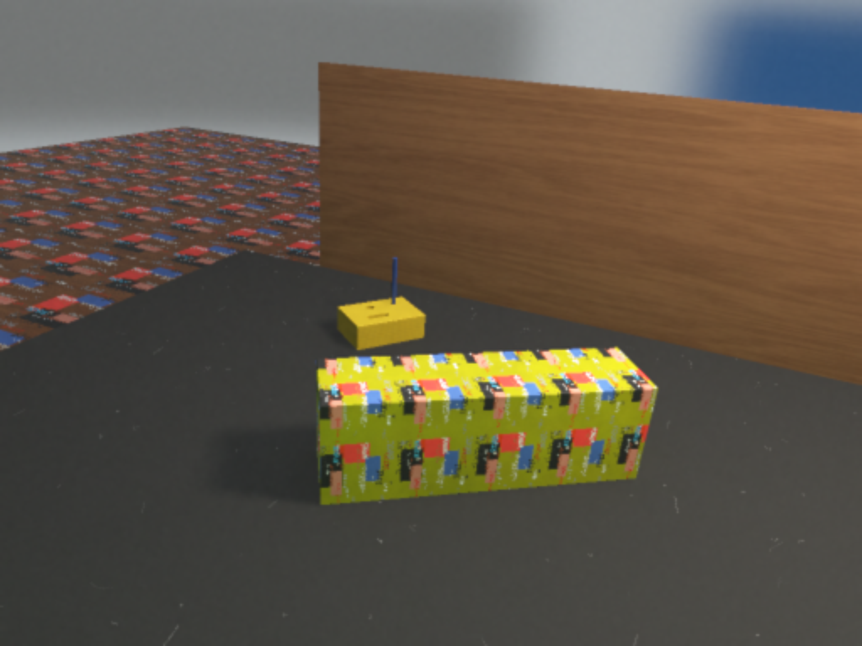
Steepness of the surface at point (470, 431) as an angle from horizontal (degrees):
90
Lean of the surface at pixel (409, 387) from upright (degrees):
90
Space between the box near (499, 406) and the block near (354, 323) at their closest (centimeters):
17.8
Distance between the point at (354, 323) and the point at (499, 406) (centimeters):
27.1
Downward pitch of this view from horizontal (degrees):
25
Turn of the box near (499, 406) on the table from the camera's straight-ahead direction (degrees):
77
